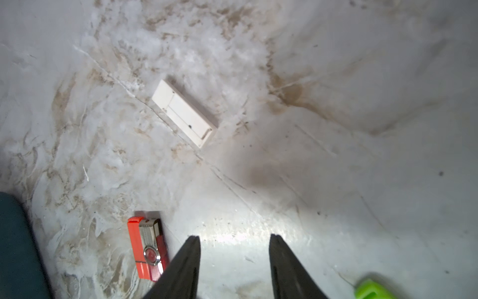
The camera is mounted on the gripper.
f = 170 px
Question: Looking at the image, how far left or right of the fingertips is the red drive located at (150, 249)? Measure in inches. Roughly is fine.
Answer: Left 3 in.

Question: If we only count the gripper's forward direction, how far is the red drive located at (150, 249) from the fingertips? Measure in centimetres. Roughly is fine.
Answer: 3 cm.

